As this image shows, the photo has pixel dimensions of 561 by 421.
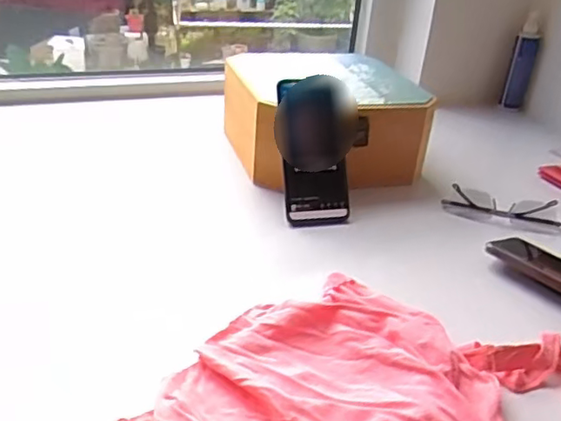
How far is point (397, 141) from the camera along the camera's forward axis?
77.0 centimetres

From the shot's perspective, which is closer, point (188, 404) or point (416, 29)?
point (188, 404)

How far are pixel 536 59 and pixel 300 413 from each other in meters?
0.94

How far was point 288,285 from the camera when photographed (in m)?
0.83

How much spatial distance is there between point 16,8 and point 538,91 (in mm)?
1321

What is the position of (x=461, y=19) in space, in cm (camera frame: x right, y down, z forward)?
(36.0, -38.0, 118.3)

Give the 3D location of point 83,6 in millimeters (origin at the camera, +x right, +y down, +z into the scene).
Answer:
(-556, -577, 1702)

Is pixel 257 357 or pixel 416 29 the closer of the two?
pixel 257 357

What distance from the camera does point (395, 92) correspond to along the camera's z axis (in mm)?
777

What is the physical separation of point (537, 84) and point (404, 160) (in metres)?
0.49

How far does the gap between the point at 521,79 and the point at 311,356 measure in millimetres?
833

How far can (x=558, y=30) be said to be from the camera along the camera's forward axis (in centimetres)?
106.9

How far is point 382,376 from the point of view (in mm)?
454

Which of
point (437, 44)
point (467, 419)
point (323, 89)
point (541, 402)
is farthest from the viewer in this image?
point (437, 44)

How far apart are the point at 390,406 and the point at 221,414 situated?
0.392 feet

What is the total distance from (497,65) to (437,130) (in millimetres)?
201

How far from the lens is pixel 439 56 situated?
4.080 ft

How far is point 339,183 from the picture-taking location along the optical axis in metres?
0.69

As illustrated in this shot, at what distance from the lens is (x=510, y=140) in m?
1.20

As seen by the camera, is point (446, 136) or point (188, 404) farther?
point (446, 136)

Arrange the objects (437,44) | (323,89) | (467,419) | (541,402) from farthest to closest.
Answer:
1. (437,44)
2. (323,89)
3. (541,402)
4. (467,419)

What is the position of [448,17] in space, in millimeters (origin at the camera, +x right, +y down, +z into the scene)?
(340, -390, 1204)

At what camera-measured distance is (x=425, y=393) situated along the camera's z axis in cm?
42.4
